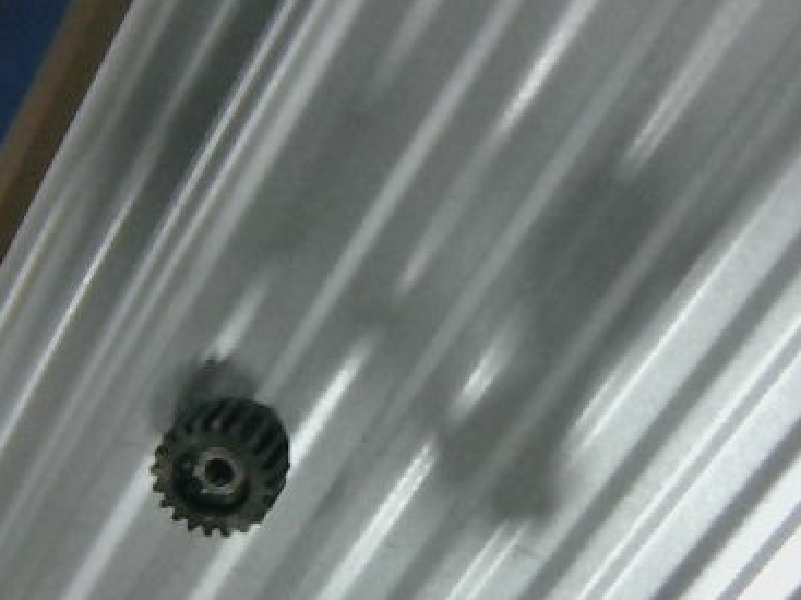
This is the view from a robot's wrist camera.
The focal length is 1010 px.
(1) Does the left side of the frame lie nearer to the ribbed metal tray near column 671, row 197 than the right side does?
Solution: no
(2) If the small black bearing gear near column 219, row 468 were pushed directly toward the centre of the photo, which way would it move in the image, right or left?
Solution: right
